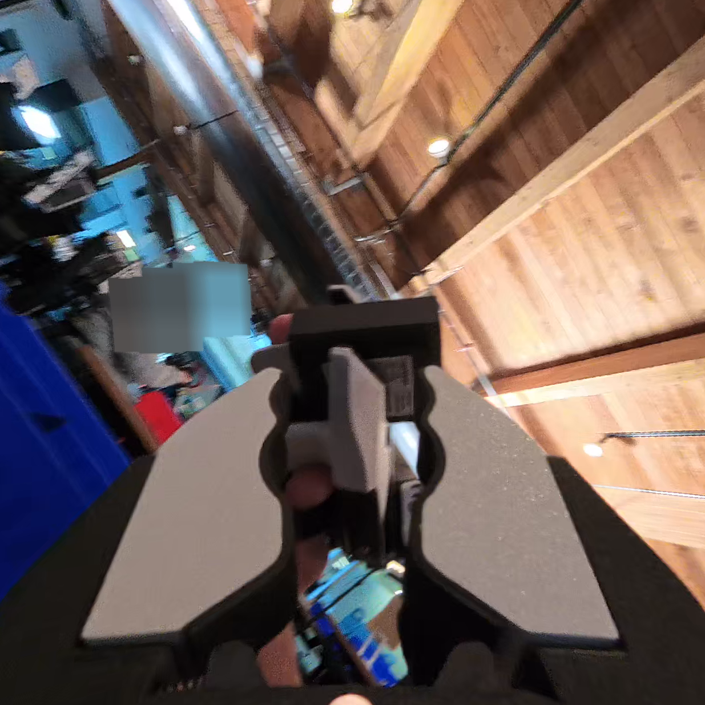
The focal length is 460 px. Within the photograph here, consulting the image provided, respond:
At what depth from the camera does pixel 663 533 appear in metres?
3.205

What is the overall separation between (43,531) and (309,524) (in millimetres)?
184

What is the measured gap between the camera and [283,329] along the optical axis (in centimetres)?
19.8

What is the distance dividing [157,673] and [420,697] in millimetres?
33

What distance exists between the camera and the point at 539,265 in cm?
342.1

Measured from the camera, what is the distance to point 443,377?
0.385 ft

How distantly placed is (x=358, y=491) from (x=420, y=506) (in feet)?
0.300

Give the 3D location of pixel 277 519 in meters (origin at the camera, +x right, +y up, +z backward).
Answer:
(-0.013, -0.029, -0.076)

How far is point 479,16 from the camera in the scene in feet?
9.648

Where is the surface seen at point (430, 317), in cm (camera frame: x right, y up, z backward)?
(2.5, 1.0, -14.7)

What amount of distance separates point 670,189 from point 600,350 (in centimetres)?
118.8

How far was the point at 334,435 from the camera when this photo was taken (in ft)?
0.509

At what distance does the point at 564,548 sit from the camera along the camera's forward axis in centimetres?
7.0

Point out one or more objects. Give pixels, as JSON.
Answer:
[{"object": "wooden ceiling", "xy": [640, 155]}]

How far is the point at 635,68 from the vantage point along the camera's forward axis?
7.881 feet
